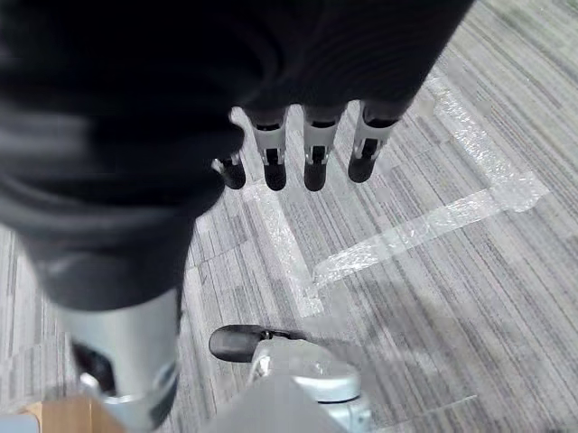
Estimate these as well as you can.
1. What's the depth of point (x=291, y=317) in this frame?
63.7 cm
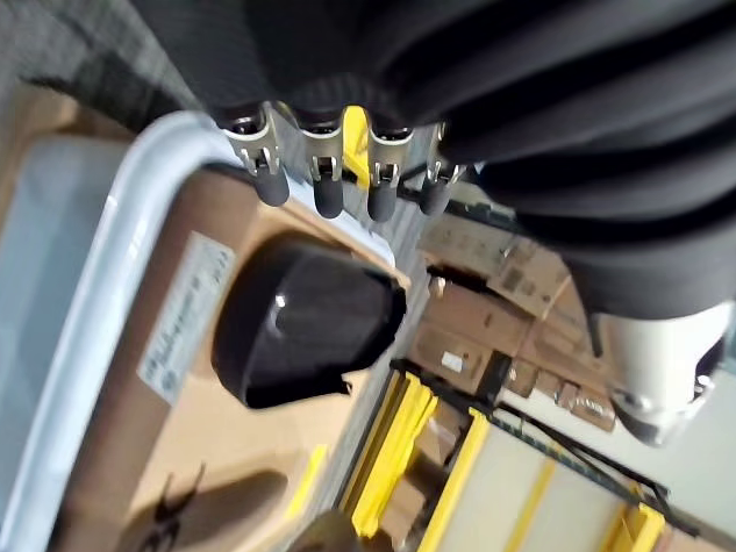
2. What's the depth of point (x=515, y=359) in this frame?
173.4 cm
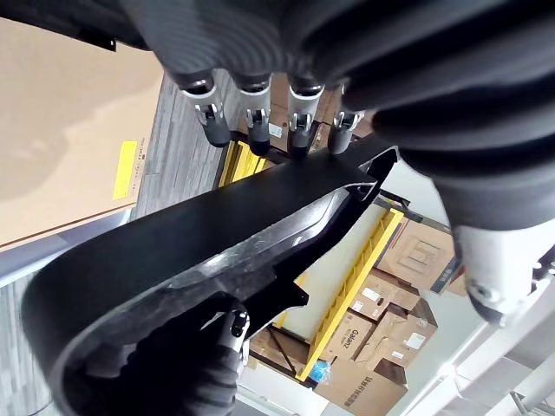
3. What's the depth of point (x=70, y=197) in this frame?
37.9 cm
